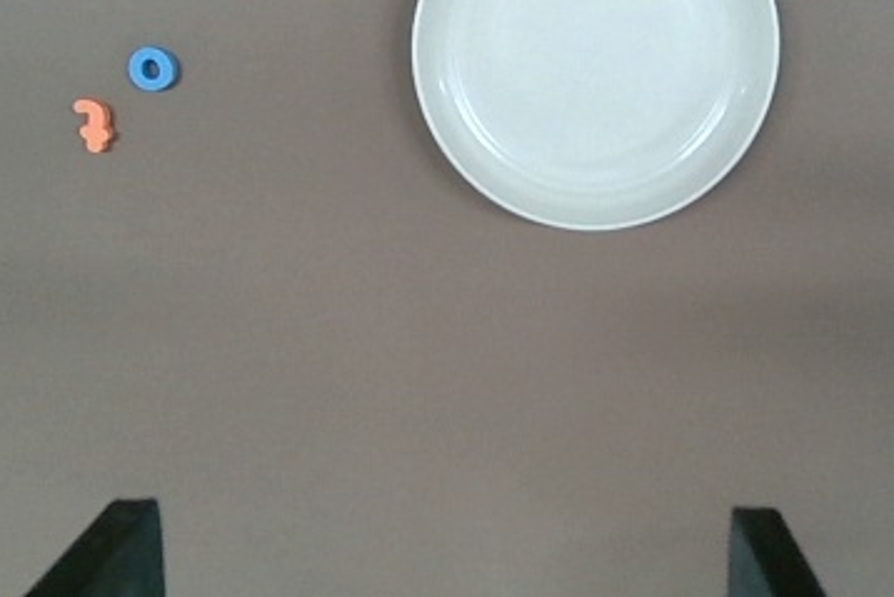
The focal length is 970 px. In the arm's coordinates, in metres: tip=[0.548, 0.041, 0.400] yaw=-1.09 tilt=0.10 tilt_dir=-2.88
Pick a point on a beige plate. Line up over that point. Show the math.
Beige plate: at (593, 48)
Spot straight below the gripper: (507, 131)
Error right in the picture ≈ 0.049 m
Error up in the picture ≈ 0.047 m
Picture right, in the arm's axes = (cos(yaw), sin(yaw)) = (cos(-1.09), sin(-1.09)) = (0.462, -0.887)
Picture up, in the arm's axes = (-sin(yaw), cos(yaw)) = (0.887, 0.462)
Move = error right * picture right + error up * picture up = 0.049 * (0.462, -0.887) + 0.047 * (0.887, 0.462) = (0.064, -0.022) m
Target = tip + move = (0.548, 0.041) + (0.064, -0.022) = (0.612, 0.019) m
Distance to move = sqrt(0.064^2 + (-0.022)^2) = 0.068 m
Already lined up (within 0.02 m)? 0.068 >= 0.02, so no
